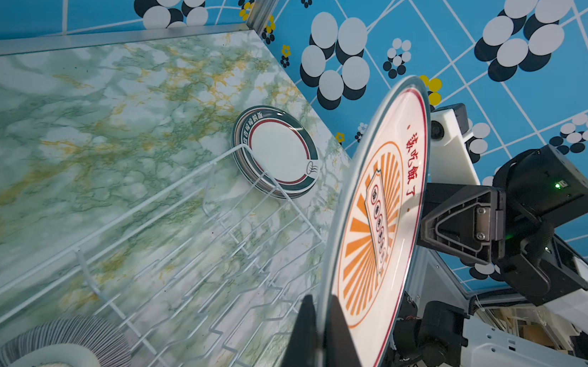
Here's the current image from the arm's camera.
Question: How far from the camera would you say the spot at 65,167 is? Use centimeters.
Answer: 33.5 centimeters.

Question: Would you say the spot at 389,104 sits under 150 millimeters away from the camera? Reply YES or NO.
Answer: YES.

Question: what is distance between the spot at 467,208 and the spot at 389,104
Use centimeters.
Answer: 14.8 centimeters.

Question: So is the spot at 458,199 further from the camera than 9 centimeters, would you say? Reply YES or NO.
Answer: YES.

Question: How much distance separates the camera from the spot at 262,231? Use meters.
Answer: 0.441 meters.

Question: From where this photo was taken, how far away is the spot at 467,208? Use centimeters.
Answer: 18.6 centimeters.

